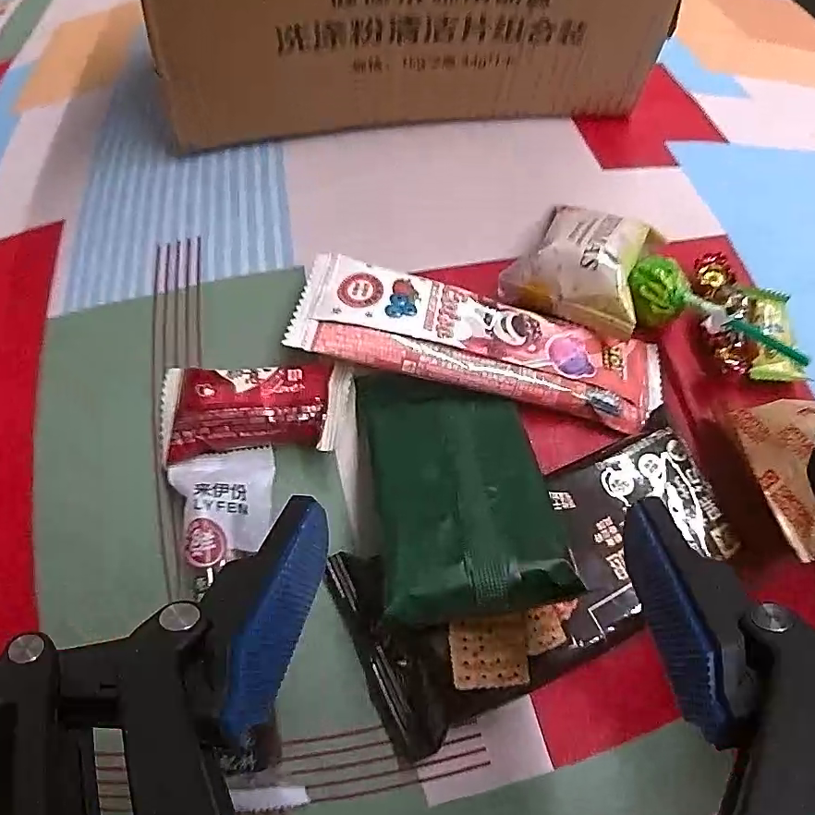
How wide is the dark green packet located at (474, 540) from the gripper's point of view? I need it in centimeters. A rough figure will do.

Something like 5 centimeters.

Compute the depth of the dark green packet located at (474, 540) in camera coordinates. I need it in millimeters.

The depth is 136 millimeters.

